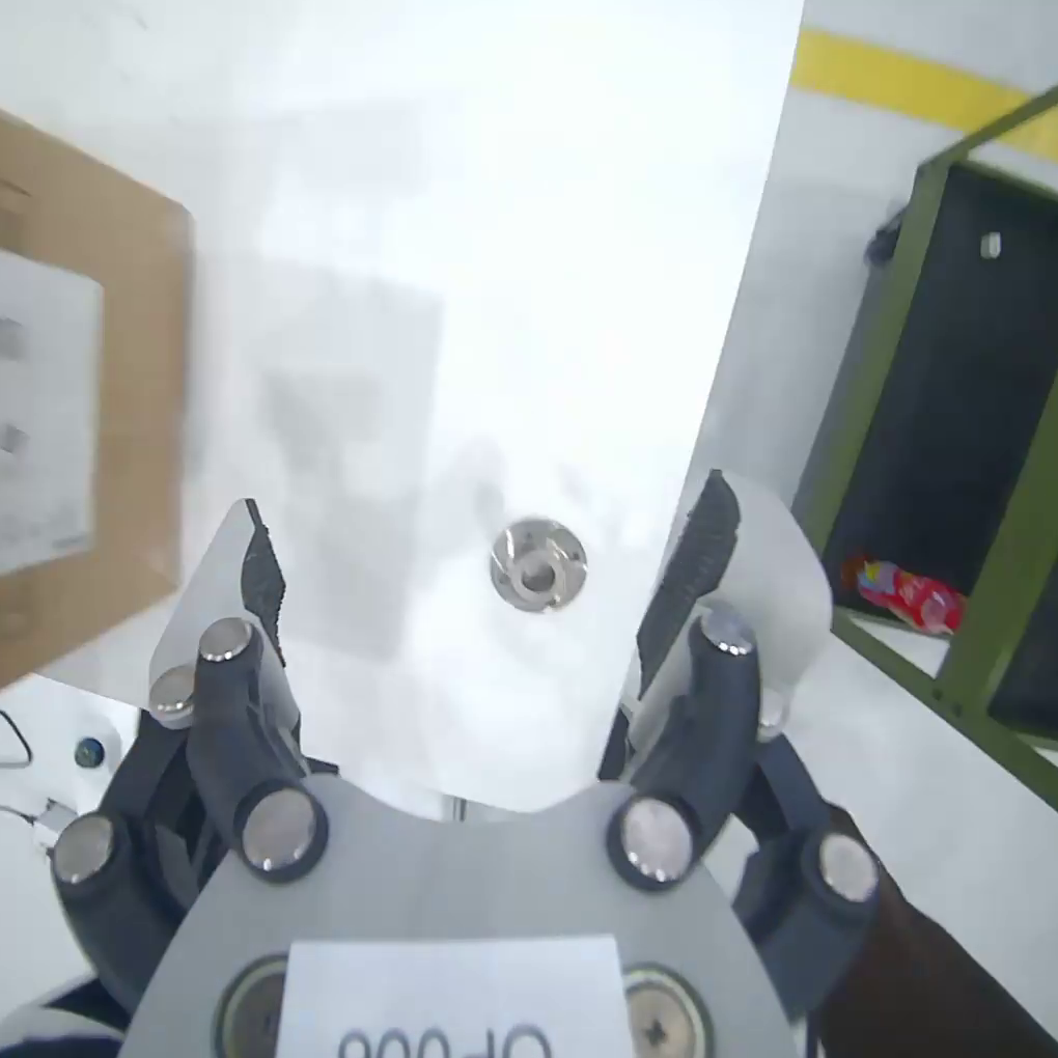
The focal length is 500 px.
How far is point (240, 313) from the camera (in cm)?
28.8
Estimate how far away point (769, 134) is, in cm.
24.6
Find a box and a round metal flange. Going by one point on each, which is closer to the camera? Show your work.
Box: at (16, 210), depth: about 19.1 cm
Round metal flange: at (536, 563), depth: about 28.4 cm
Comparison: 19.1 < 28.4
Closer to the camera: box
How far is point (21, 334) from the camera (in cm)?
20.0
